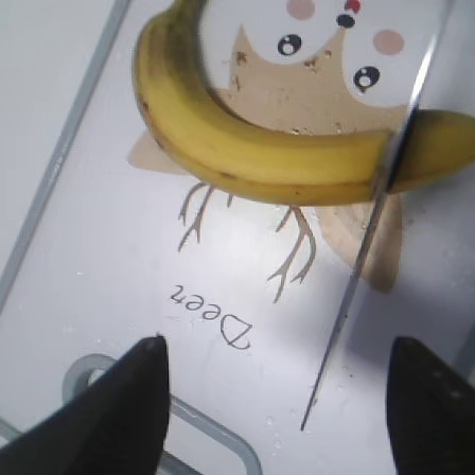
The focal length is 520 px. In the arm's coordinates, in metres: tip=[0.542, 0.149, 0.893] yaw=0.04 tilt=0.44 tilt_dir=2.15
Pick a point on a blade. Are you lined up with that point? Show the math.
Blade: at (389, 161)
Going straight down, the gripper lands at: (335, 314)
Offset right in the image ~ 0.025 m
Offset up in the image ~ 0.065 m
Image right, in the arm's axes = (cos(yaw), sin(yaw)) = (cos(0.04), sin(0.04)) = (0.999, 0.040)
Image up, in the arm's axes = (-sin(yaw), cos(yaw)) = (-0.040, 0.999)
Move = offset right * image right + offset up * image up = 0.025 * (0.999, 0.040) + 0.065 * (-0.040, 0.999) = (0.022, 0.066) m
Goal = tip + move = (0.542, 0.149) + (0.022, 0.066) = (0.564, 0.215) m
Distance to move = sqrt(0.022**2 + 0.066**2) = 0.070 m
Lined up (within 0.02 m)? 0.070 >= 0.02, so no
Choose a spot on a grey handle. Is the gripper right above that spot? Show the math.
Grey handle: at (175, 474)
Going straight down, the gripper lands at: (335, 314)
Offset right in the image ~ -0.079 m
Offset up in the image ~ -0.083 m
Image right, in the arm's axes = (cos(yaw), sin(yaw)) = (cos(0.04), sin(0.04)) = (0.999, 0.040)
Image up, in the arm's axes = (-sin(yaw), cos(yaw)) = (-0.040, 0.999)
Move = offset right * image right + offset up * image up = -0.079 * (0.999, 0.040) + (-0.083) * (-0.040, 0.999) = (-0.076, -0.086) m
Goal = tip + move = (0.542, 0.149) + (-0.076, -0.086) = (0.466, 0.063) m
Distance to move = sqrt((-0.076)**2 + (-0.086)**2) = 0.115 m
Lined up (within 0.02 m)? 0.115 >= 0.02, so no
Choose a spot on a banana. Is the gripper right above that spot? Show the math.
Banana: at (258, 163)
Going straight down, the gripper lands at: (335, 314)
Offset right in the image ~ -0.028 m
Offset up in the image ~ 0.065 m
Image right, in the arm's axes = (cos(yaw), sin(yaw)) = (cos(0.04), sin(0.04)) = (0.999, 0.040)
Image up, in the arm's axes = (-sin(yaw), cos(yaw)) = (-0.040, 0.999)
Move = offset right * image right + offset up * image up = -0.028 * (0.999, 0.040) + 0.065 * (-0.040, 0.999) = (-0.031, 0.064) m
Goal = tip + move = (0.542, 0.149) + (-0.031, 0.064) = (0.511, 0.213) m
Distance to move = sqrt((-0.031)**2 + 0.064**2) = 0.071 m
Lined up (within 0.02 m)? 0.071 >= 0.02, so no
